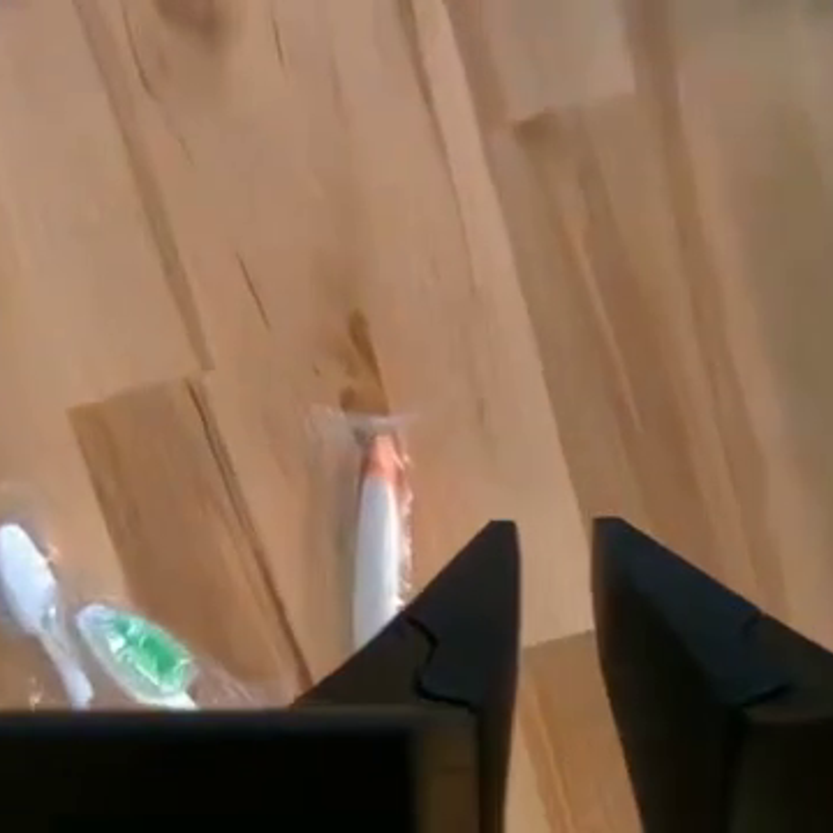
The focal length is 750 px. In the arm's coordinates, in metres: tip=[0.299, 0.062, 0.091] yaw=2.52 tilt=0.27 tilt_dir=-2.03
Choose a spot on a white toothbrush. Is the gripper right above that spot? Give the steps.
White toothbrush: at (24, 577)
Spot straight below the gripper: (550, 450)
Offset right in the image ~ -0.148 m
Offset up in the image ~ -0.036 m
Image right, in the arm's axes = (cos(yaw), sin(yaw)) = (cos(2.52), sin(2.52)) = (-0.813, 0.582)
Image up, in the arm's axes = (-sin(yaw), cos(yaw)) = (-0.582, -0.813)
Move = offset right * image right + offset up * image up = -0.148 * (-0.813, 0.582) + (-0.036) * (-0.582, -0.813) = (0.141, -0.057) m
Goal = tip + move = (0.299, 0.062) + (0.141, -0.057) = (0.440, 0.005) m
Distance to move = sqrt(0.141**2 + (-0.057)**2) = 0.152 m
Lined up (within 0.02 m)? 0.152 >= 0.02, so no
